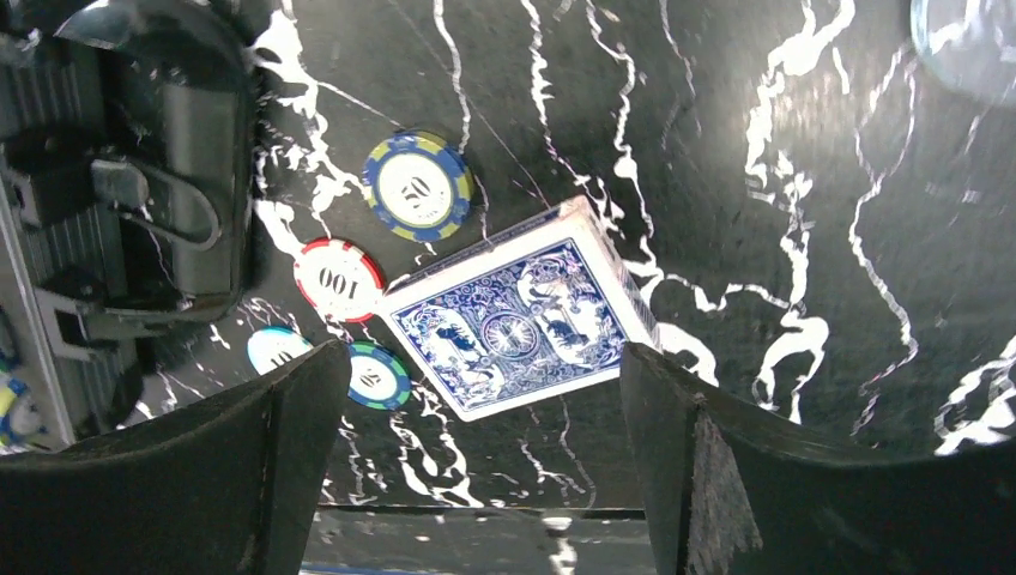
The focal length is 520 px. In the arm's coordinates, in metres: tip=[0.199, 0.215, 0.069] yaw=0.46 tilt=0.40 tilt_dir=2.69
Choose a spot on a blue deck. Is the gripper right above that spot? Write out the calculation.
Blue deck: pixel (528, 325)
Where the gripper would land: (513, 285)
Gap right in the picture ≈ 0.006 m
Gap up in the picture ≈ -0.017 m
Picture right, in the arm's axes = (cos(yaw), sin(yaw)) = (cos(0.46), sin(0.46)) = (0.896, 0.444)
Picture up, in the arm's axes = (-sin(yaw), cos(yaw)) = (-0.444, 0.896)
Move = gap right × picture right + gap up × picture up = 0.006 × (0.896, 0.444) + (-0.017) × (-0.444, 0.896) = (0.013, -0.013) m
Goal = tip + move = (0.199, 0.215) + (0.013, -0.013) = (0.212, 0.202) m
Distance to move = √(0.013² + (-0.013)²) = 0.018 m
Lined up (within 0.02 m)? 0.018 < 0.02, so yes
